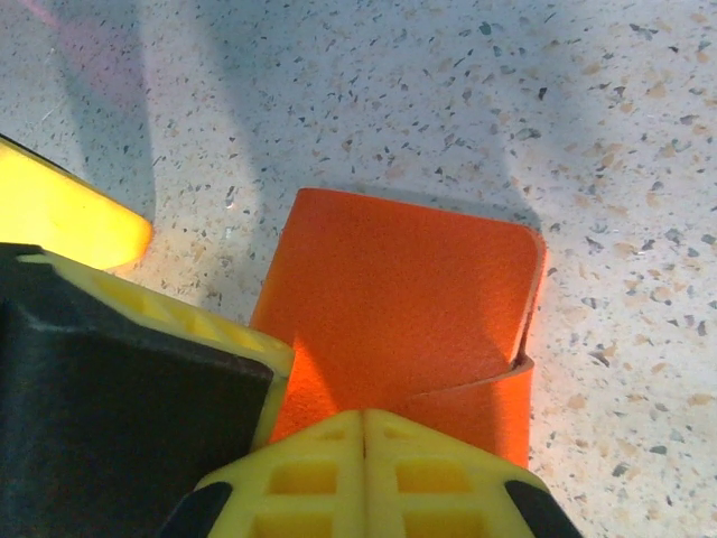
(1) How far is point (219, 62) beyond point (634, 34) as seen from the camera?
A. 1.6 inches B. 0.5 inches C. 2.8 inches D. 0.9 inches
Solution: C. 2.8 inches
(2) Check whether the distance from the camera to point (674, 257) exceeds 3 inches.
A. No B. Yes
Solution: B. Yes
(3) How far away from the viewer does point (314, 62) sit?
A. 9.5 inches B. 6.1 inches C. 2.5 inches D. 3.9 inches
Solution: B. 6.1 inches
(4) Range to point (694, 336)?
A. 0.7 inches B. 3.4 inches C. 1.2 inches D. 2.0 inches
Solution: B. 3.4 inches
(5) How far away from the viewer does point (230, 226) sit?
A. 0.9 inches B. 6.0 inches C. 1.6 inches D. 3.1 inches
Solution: B. 6.0 inches
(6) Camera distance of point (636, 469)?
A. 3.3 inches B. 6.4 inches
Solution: A. 3.3 inches
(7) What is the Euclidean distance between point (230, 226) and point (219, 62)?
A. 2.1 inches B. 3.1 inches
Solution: B. 3.1 inches
